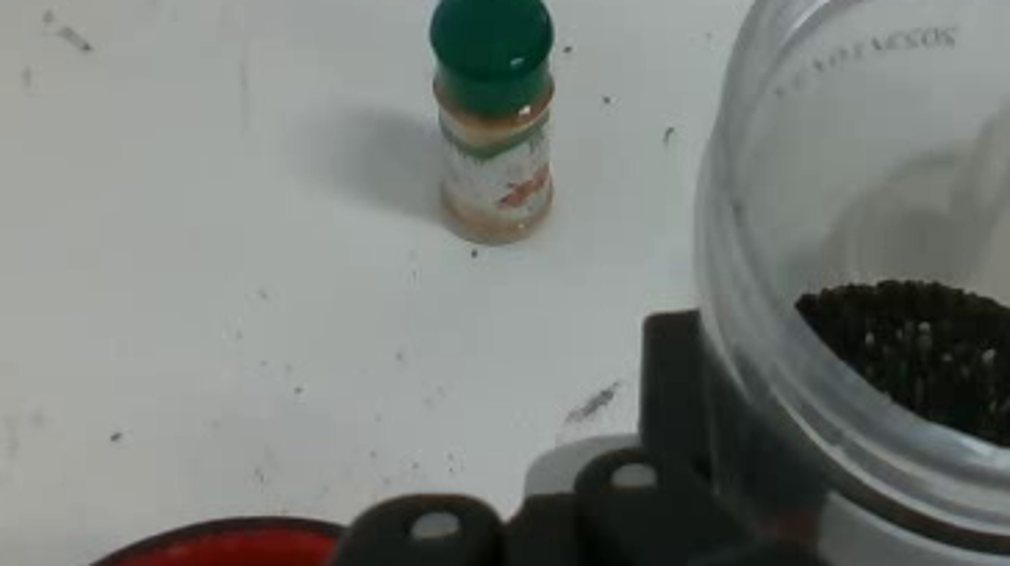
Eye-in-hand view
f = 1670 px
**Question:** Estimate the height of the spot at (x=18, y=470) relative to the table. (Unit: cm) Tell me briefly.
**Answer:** It's 0.0 cm up.

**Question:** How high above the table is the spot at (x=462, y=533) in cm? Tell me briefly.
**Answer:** It's 37.0 cm up.

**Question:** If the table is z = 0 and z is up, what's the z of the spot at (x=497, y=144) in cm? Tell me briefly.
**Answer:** It's 6.2 cm up.

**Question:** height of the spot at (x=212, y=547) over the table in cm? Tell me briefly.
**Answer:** It's 6.1 cm up.

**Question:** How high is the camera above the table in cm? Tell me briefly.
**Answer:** The camera is at 50.2 cm.

